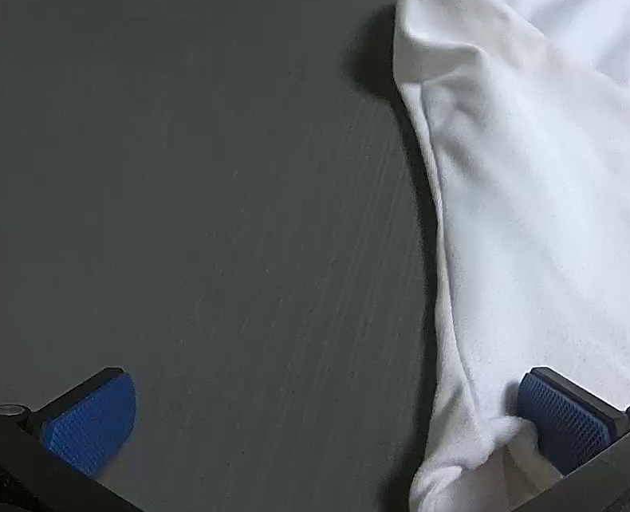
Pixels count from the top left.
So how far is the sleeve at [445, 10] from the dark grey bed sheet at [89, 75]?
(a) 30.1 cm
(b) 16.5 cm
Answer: b
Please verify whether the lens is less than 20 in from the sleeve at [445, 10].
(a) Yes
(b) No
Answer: a
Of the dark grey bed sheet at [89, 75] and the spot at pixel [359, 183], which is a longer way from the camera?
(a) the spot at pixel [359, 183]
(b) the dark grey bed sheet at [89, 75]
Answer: b
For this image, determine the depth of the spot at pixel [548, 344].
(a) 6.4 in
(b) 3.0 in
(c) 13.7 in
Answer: a
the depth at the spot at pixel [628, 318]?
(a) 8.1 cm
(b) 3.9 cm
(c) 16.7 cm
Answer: c
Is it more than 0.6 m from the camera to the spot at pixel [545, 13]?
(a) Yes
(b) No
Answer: b
